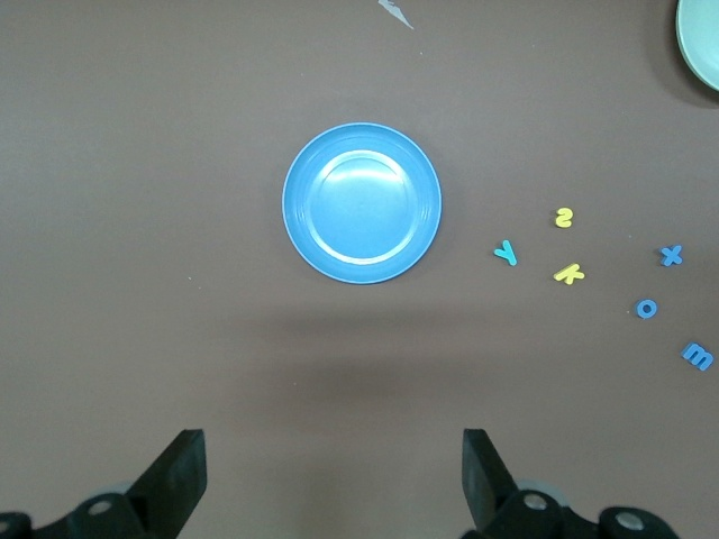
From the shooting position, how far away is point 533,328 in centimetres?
57.8

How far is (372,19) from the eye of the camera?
534 mm

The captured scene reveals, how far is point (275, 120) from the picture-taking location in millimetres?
554

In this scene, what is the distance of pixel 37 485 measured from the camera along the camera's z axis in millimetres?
631

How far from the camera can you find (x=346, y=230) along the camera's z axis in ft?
1.84

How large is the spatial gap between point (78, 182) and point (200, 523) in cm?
51.0

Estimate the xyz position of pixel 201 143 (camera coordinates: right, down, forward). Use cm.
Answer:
(-20.9, -17.0, 56.0)

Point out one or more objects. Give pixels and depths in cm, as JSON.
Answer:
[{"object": "blue plate", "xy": [362, 202], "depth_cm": 55.5}]

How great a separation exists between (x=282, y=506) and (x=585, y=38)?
2.434 ft

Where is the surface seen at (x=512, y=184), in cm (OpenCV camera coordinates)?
(19.1, -11.5, 55.5)

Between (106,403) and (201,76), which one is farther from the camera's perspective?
(106,403)

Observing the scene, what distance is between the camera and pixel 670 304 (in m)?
0.57

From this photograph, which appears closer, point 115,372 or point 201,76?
point 201,76

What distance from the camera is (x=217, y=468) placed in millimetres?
618

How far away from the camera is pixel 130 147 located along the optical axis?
56.4 centimetres

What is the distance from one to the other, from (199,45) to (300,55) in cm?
12.9

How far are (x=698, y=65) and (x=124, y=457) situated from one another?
0.91 m
